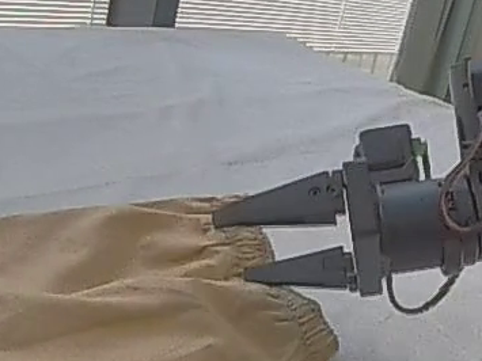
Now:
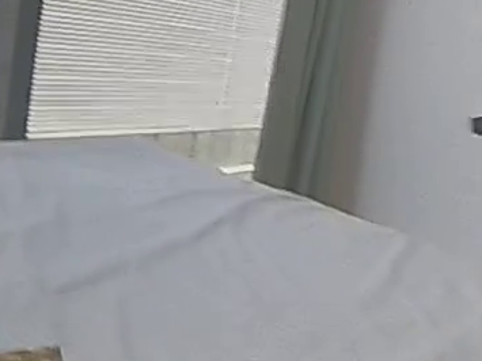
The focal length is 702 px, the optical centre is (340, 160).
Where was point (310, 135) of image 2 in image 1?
[446, 62]
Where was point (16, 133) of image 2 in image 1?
[166, 22]
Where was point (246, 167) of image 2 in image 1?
[388, 82]
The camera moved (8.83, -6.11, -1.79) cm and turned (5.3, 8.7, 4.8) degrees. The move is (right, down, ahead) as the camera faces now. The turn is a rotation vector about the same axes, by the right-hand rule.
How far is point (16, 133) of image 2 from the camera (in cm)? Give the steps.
Match in image 1: (166, 22)
Lens distortion: too large to triangulate
Depth by eye ≈ 149.6 cm
